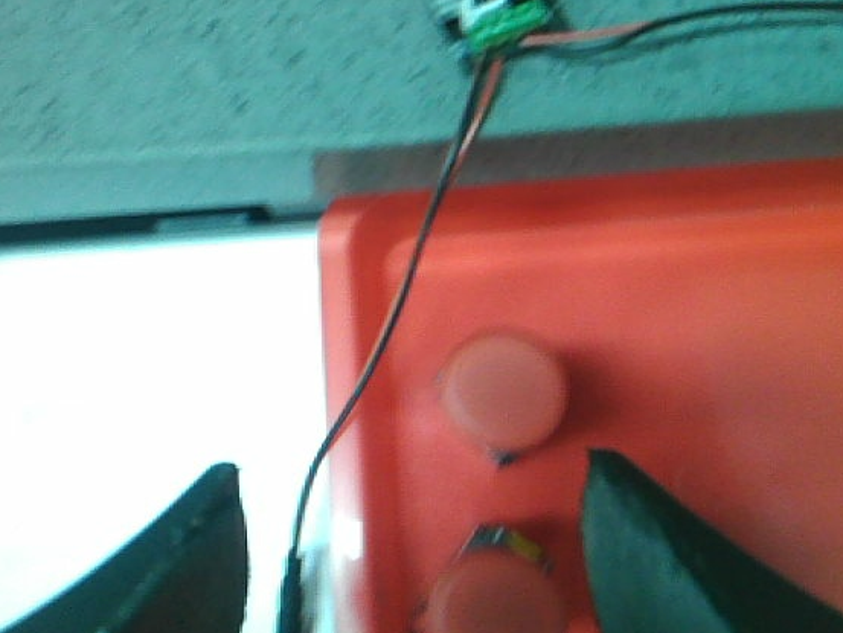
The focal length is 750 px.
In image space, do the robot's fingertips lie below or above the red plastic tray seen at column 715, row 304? below
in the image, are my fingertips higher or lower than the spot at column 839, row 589 higher
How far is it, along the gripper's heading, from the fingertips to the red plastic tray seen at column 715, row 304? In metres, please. 0.19 metres
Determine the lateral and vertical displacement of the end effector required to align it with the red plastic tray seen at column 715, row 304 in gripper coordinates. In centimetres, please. right by 12 centimetres / down by 3 centimetres
